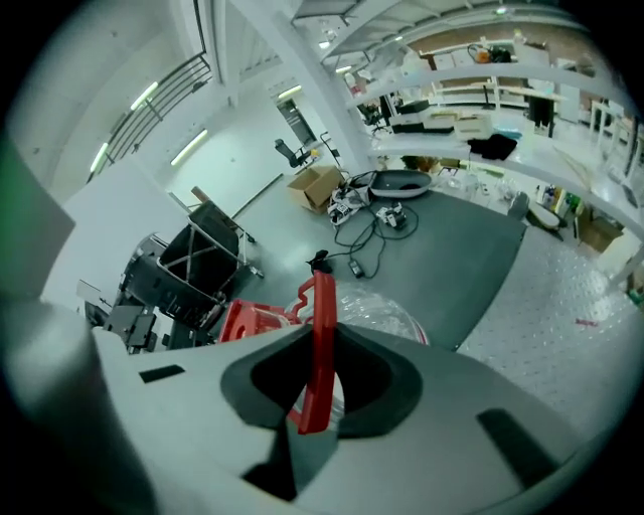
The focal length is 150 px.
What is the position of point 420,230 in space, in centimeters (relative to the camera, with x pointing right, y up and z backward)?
(54.7, 12.4, -79.1)

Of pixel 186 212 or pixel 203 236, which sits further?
pixel 186 212

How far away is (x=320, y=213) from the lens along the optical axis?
150.2 centimetres

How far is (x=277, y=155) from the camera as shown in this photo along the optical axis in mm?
4010

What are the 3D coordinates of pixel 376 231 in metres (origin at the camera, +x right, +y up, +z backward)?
(0.336, 0.134, -0.959)

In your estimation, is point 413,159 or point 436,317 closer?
point 436,317

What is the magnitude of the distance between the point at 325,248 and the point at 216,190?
14.602 ft

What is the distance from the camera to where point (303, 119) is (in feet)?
14.997

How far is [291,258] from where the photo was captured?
4.252 ft

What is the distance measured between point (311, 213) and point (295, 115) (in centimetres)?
542.5

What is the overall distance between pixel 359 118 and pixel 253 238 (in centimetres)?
188.4

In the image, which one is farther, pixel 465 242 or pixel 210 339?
pixel 210 339

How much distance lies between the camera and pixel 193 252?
100.2cm

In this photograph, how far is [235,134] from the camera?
320.3 centimetres

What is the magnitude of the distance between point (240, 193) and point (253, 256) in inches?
134.27

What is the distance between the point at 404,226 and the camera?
0.868 m

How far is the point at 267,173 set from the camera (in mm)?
4155
